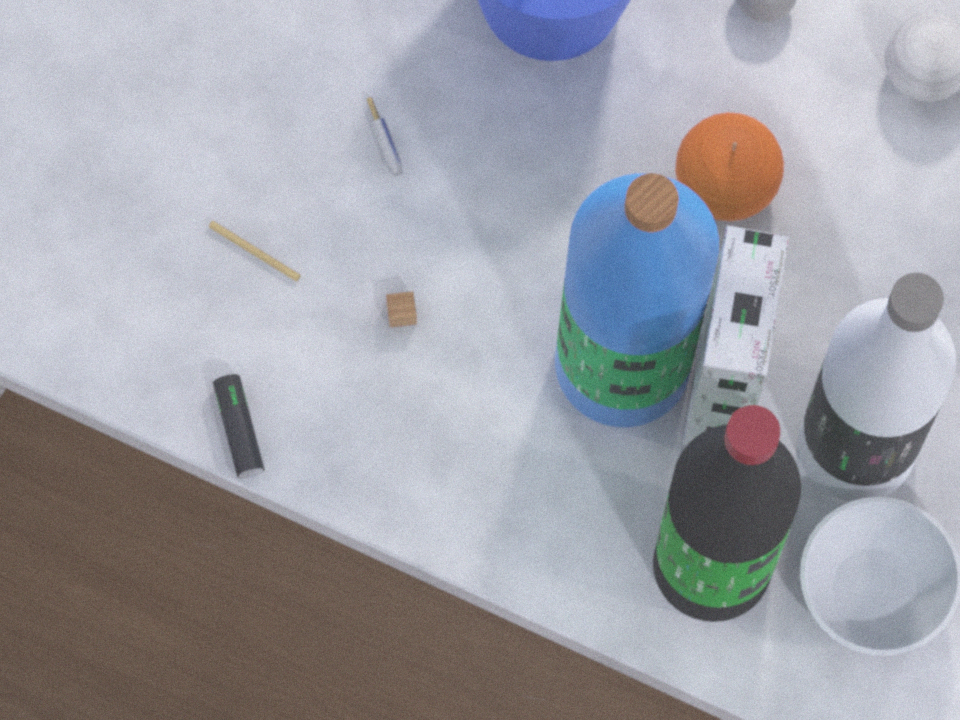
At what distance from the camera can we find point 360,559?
3.324 m

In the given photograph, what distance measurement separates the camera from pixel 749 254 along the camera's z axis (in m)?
2.217

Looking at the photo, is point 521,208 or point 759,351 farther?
point 521,208

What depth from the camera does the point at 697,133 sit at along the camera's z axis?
2381mm

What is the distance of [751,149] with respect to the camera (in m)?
2.369

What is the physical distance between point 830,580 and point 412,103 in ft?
1.375

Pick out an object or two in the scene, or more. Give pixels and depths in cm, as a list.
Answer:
- bowl [880, 576]: 234.8 cm
- cube [401, 309]: 238.1 cm

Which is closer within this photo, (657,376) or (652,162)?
(657,376)

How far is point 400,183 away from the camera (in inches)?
95.49

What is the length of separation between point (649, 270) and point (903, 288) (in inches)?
5.80

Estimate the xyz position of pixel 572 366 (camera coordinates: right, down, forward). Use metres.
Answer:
(0.058, 0.004, 2.314)

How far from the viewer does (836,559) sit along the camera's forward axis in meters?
2.347

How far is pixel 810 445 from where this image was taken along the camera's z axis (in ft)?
7.627

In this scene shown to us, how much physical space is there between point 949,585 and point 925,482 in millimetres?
80

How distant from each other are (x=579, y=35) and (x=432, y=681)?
1.036m

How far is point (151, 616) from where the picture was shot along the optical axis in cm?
330.5

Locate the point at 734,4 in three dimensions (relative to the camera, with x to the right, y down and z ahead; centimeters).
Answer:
(16.9, -23.7, 246.7)

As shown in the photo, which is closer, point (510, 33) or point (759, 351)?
point (759, 351)
